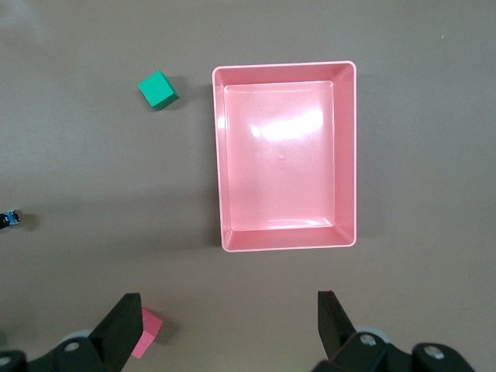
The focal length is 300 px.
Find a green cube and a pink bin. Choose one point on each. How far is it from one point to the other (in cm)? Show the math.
Green cube: at (157, 89), depth: about 55.2 cm
Pink bin: at (287, 116), depth: about 60.1 cm
Gap across the image: about 24.8 cm
Depth gap = 60.1 - 55.2 = 4.9 cm
Straight-line distance = sqrt(gap across the image^2 + depth gap^2) = sqrt(24.8^2 + 4.9^2) = 25.3 cm
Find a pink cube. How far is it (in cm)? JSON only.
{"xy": [152, 325], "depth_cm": 64.3}
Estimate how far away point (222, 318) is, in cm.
66.3
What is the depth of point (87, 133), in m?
0.608
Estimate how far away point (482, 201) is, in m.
0.622
